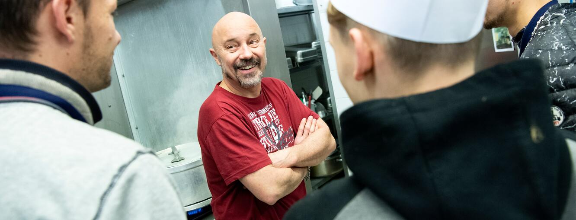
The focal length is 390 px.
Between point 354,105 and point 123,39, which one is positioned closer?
point 354,105

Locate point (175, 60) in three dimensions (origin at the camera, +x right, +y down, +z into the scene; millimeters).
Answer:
(-673, -296, 2348)

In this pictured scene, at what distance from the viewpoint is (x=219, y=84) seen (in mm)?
1813

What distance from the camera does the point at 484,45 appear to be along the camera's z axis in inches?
104

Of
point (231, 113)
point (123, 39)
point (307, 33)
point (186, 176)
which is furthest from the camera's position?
point (307, 33)

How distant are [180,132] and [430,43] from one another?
6.83 feet

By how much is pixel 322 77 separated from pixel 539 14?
1943mm

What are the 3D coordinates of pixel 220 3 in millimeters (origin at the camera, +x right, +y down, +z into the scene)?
(-368, -579, 2129)

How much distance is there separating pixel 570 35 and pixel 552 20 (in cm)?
9

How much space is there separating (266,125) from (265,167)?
9.7 inches

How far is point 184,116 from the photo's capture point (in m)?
2.40

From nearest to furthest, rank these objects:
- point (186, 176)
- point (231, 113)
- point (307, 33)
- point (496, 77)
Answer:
point (496, 77) < point (231, 113) < point (186, 176) < point (307, 33)

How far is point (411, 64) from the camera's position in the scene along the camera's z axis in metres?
0.58

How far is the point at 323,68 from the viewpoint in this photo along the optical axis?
2.83 m

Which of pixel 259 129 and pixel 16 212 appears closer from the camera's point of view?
pixel 16 212

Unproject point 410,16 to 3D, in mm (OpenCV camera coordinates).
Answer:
(180, -138, 574)

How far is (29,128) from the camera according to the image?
21.8 inches

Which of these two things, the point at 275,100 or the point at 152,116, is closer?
the point at 275,100

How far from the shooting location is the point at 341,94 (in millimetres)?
2676

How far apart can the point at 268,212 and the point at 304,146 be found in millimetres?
314

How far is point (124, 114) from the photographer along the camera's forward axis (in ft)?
8.36

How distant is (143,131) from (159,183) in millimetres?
2137

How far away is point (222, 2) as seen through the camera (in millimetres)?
2123
